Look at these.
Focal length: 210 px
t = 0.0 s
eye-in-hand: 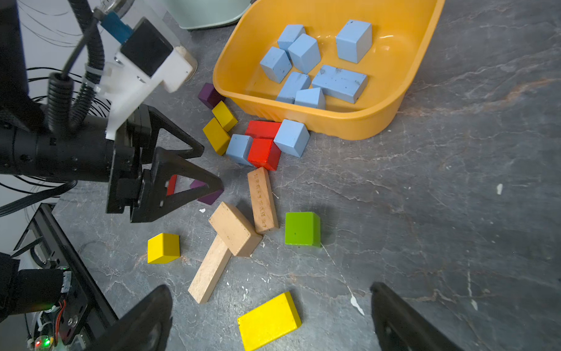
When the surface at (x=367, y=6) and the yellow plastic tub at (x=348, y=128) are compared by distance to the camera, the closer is the yellow plastic tub at (x=348, y=128).
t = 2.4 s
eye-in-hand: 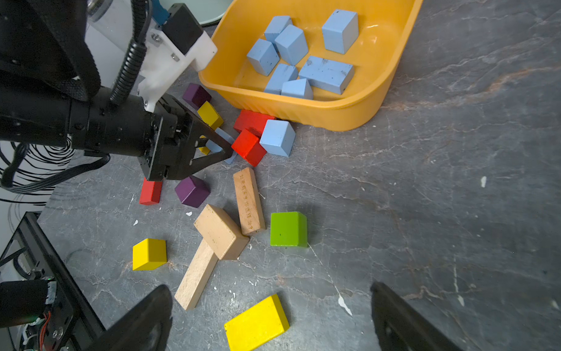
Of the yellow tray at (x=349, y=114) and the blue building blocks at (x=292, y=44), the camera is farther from the blue building blocks.
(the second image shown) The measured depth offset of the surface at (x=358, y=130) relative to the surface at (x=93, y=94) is 8 centimetres.
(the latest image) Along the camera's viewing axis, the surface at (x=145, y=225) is 32 centimetres out.
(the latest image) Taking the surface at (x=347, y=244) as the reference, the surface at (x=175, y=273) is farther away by 7 centimetres.
